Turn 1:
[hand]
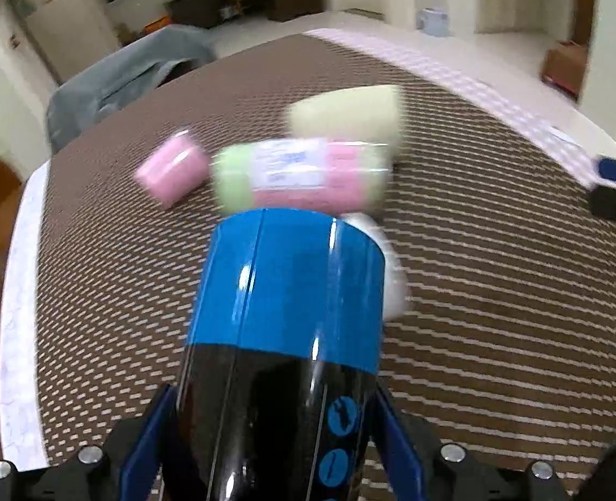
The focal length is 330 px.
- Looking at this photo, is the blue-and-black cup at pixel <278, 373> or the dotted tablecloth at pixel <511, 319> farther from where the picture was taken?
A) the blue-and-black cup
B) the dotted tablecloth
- B
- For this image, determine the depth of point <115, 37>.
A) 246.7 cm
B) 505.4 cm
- A
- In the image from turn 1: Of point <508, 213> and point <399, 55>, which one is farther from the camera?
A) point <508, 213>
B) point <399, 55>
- B
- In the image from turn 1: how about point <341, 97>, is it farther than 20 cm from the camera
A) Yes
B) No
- A
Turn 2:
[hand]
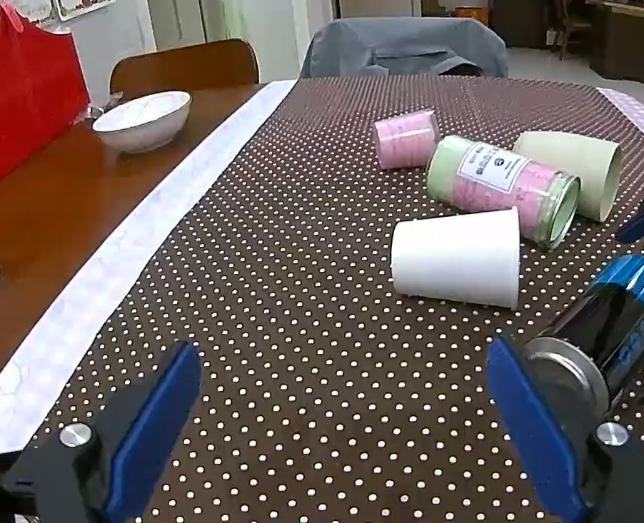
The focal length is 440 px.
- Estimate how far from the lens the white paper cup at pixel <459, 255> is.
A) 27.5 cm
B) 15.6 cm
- A
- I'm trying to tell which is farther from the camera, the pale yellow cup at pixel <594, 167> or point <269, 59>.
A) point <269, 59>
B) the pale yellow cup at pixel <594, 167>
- A
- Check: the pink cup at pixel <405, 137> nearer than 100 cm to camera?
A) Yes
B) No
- A
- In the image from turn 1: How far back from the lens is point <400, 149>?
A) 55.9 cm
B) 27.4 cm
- B
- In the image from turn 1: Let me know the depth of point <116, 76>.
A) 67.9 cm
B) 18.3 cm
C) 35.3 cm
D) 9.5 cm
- A
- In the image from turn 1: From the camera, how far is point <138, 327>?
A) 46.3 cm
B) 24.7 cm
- B
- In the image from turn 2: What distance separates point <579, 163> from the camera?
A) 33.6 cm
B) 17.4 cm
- A
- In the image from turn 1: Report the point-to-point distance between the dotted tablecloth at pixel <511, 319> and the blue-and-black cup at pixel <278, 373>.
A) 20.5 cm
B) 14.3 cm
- A
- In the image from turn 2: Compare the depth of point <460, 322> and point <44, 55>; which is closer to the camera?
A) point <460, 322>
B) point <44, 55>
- A
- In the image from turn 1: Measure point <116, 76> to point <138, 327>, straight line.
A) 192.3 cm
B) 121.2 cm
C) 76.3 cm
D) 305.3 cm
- C
